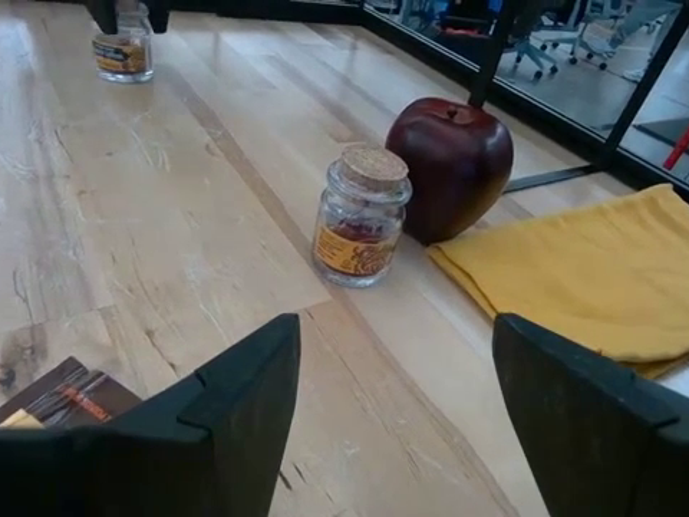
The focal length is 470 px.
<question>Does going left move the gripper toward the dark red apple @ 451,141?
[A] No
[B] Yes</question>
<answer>[A] No</answer>
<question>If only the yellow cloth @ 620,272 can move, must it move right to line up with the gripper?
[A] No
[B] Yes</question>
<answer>[A] No</answer>
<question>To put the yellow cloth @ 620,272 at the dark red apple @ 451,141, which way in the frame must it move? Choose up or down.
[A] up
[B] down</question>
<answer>[A] up</answer>
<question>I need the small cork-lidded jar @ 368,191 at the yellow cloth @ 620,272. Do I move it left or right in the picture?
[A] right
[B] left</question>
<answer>[A] right</answer>
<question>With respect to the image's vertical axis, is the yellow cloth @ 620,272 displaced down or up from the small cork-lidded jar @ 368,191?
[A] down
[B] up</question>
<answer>[A] down</answer>
